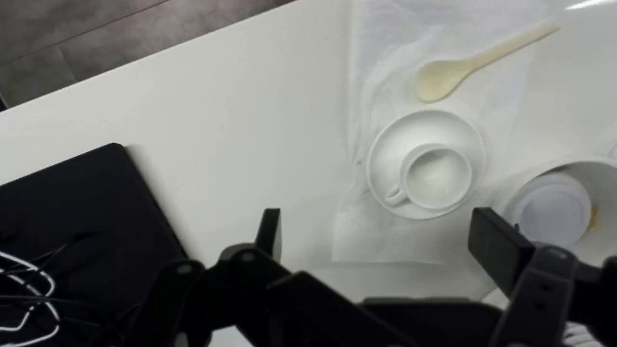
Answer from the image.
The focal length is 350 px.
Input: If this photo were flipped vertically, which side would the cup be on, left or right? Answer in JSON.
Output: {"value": "right"}
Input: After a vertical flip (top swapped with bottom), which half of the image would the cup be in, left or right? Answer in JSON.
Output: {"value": "right"}
